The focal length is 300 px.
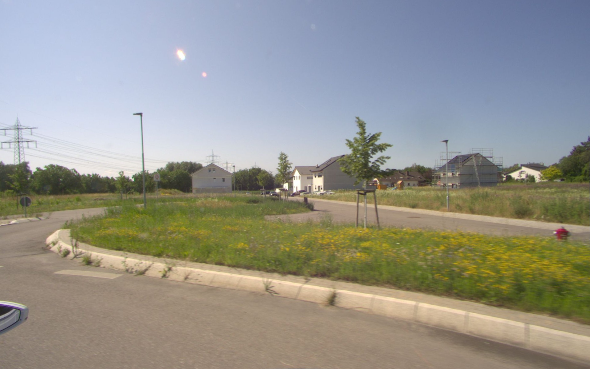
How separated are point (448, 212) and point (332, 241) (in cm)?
1887

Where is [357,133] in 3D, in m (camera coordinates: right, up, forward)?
(2.29, 2.01, 11.09)

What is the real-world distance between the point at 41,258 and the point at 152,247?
2.64 m

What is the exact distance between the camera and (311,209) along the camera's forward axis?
24.8 m

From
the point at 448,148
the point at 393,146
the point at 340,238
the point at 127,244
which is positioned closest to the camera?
the point at 340,238

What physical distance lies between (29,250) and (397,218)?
667 inches

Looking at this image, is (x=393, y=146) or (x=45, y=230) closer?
(x=393, y=146)

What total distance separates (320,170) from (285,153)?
43465mm

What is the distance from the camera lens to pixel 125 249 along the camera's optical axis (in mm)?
6775

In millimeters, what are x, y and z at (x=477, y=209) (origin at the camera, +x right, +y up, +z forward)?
(12414, -1249, 20574)

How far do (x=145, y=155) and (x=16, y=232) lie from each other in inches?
410

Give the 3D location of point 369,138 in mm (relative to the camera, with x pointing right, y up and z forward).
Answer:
(2758, 1843, 11248)

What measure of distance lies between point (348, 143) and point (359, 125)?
30.2 inches

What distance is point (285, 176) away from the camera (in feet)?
84.8

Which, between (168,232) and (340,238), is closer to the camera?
(340,238)

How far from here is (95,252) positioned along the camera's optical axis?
6609 millimetres

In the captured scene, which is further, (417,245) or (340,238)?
(340,238)

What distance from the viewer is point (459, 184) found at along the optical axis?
2885 inches

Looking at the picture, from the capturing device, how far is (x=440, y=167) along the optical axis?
255 ft

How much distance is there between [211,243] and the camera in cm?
651

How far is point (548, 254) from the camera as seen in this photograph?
16.1 ft

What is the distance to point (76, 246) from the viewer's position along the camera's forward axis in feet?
22.1

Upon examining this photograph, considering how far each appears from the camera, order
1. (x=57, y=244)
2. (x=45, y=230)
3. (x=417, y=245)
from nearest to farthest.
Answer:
(x=417, y=245) → (x=57, y=244) → (x=45, y=230)
